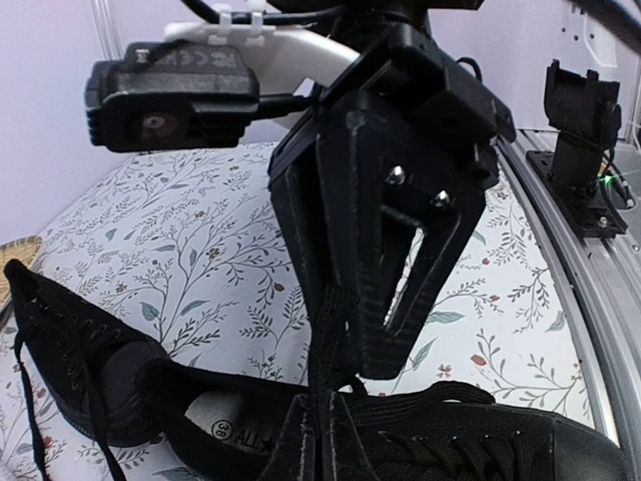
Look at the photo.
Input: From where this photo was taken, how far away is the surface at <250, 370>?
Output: ~22.1 cm
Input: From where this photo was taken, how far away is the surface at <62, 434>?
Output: ~17.6 cm
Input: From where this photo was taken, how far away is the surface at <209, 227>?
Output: ~37.7 cm
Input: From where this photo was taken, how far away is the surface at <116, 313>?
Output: ~28.0 cm
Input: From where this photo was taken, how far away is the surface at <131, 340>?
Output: ~19.9 cm
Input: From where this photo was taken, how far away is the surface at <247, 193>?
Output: ~43.2 cm
